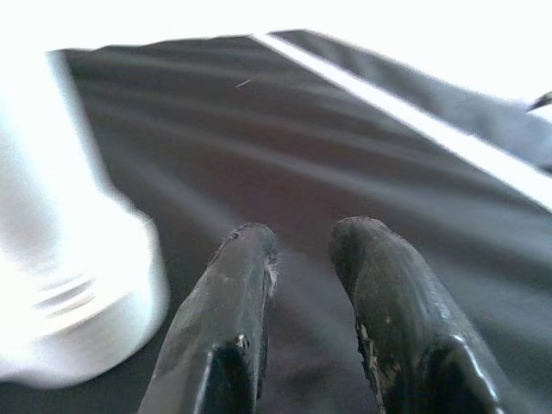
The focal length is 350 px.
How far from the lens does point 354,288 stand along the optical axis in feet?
0.256

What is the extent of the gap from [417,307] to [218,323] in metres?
0.034

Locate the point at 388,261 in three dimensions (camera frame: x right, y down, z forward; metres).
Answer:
(0.022, 0.012, 0.069)

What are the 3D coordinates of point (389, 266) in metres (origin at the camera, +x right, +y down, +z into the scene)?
(0.022, 0.012, 0.068)

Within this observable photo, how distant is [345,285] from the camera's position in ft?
0.277

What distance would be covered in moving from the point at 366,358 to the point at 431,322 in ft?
0.059

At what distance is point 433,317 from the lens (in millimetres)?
58

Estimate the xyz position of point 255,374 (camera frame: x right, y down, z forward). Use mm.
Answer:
(-4, 30, 62)

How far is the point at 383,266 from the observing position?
2.71 inches

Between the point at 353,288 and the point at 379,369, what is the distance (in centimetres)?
1.9

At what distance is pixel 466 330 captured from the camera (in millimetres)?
58

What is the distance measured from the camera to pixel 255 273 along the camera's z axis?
7.1 centimetres

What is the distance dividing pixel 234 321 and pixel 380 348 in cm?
2.8

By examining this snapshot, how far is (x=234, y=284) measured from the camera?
6.6cm

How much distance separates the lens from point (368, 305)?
2.70 inches

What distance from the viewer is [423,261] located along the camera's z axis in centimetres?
7.1
